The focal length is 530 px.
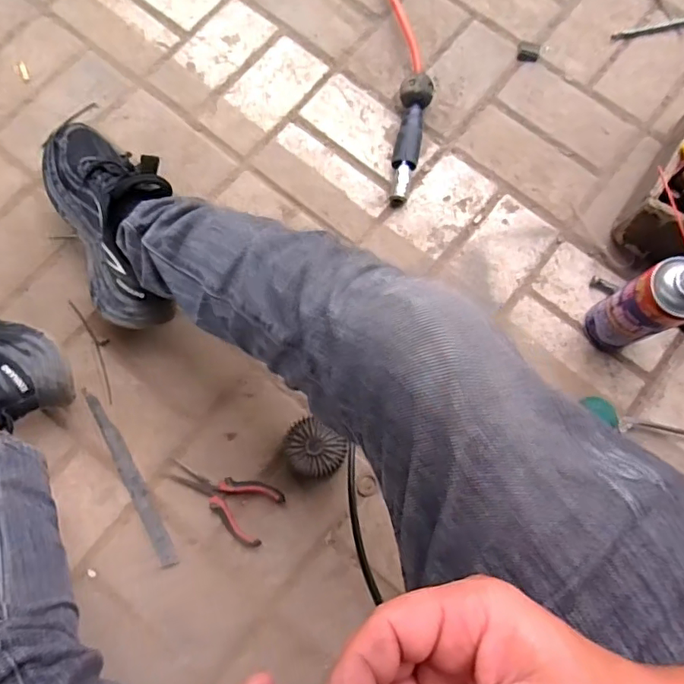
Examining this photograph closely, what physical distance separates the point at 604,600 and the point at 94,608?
0.54 meters

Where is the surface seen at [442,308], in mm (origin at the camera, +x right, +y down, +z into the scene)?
(62, -21, 328)

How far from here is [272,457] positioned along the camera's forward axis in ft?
2.06

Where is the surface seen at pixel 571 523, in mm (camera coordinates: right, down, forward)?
(132, 104, 304)

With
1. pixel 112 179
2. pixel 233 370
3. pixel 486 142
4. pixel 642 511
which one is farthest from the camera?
pixel 486 142

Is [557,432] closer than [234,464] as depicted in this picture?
Yes

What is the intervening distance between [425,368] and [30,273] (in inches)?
23.28

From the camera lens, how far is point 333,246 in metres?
0.42

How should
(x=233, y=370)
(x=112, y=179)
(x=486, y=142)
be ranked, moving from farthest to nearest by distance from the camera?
(x=486, y=142), (x=233, y=370), (x=112, y=179)

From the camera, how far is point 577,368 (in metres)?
0.65

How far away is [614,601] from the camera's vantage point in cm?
29.4

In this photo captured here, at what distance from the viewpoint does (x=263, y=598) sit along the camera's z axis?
59.3 cm

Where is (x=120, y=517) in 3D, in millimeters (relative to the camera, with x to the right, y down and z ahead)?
(-259, 205, 619)

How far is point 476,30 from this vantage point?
29.97 inches

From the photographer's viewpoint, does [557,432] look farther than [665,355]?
No

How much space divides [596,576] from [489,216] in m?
0.51

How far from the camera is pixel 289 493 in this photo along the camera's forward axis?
620mm

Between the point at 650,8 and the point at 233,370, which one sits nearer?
the point at 233,370

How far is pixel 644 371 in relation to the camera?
2.157 feet

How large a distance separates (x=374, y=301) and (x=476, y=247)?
0.38 m

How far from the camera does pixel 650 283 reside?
20.95 inches

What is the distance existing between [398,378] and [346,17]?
66.8cm

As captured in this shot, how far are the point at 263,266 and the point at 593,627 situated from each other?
13.22 inches
